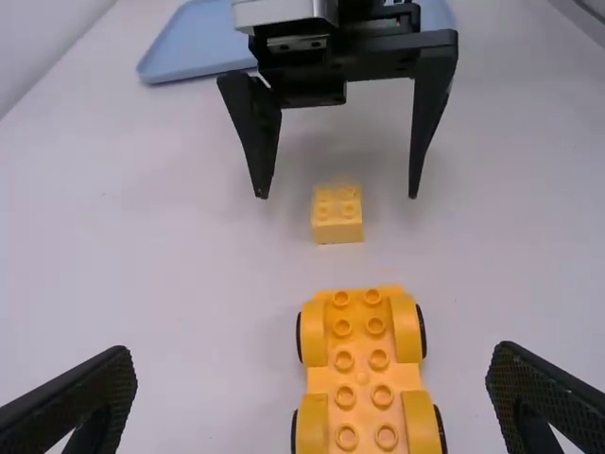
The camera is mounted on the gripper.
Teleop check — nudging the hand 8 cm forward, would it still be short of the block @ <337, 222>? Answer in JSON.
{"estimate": true}

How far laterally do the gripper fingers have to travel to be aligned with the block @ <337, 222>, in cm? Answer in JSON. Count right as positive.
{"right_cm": 1.6}

